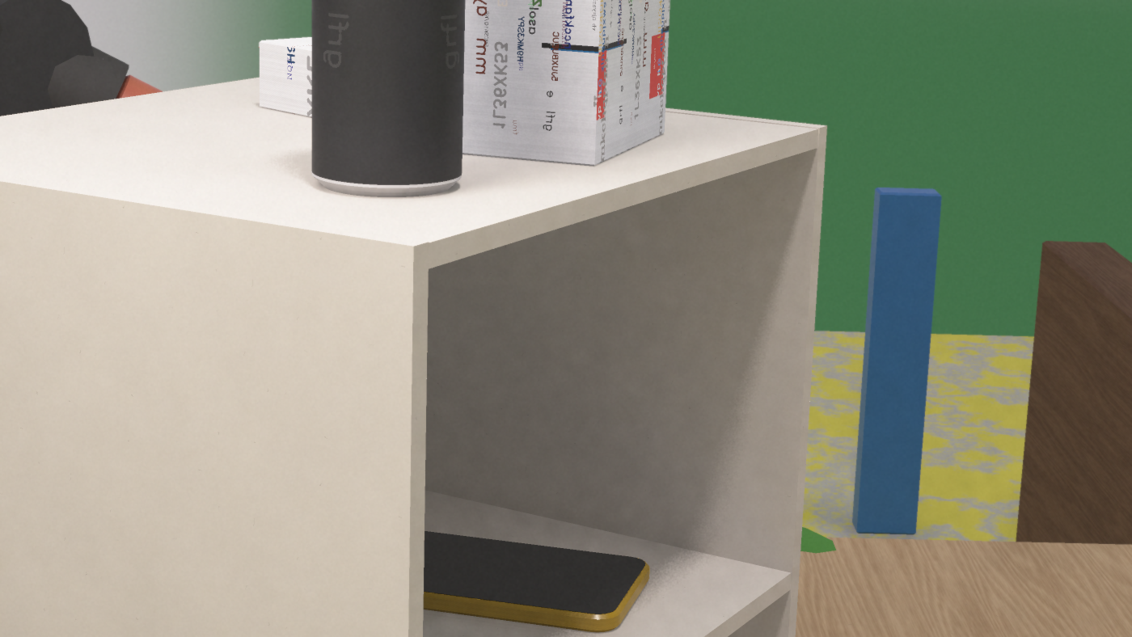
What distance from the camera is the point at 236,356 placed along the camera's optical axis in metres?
0.670

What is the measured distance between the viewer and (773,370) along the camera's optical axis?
92.4 centimetres

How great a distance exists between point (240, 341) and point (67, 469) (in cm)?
9.8

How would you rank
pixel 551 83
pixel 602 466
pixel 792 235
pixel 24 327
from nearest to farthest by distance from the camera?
pixel 24 327
pixel 551 83
pixel 792 235
pixel 602 466

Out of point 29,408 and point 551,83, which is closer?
point 29,408

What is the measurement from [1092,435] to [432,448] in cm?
187.8

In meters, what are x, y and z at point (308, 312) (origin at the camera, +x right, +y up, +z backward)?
(-0.082, 0.002, -0.651)

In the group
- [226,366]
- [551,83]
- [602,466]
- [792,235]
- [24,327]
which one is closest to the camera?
[226,366]

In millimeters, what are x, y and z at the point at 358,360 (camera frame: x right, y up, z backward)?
(-65, -13, -645)

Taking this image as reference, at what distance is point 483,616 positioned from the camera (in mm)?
876

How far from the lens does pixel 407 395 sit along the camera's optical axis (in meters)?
0.638

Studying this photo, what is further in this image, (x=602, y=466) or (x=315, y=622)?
(x=602, y=466)

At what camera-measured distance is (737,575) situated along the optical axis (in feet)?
3.068

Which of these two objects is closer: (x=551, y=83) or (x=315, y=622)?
(x=315, y=622)

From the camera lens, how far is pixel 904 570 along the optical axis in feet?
5.083

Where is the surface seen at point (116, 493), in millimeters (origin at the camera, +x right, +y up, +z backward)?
(-156, -61, -710)

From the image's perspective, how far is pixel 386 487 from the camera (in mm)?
649

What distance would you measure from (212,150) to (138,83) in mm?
414

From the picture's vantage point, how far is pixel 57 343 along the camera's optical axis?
2.329 ft

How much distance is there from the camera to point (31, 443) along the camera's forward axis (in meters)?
0.726

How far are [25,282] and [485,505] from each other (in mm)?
356

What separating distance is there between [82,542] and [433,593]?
0.198 meters

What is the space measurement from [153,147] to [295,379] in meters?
0.172
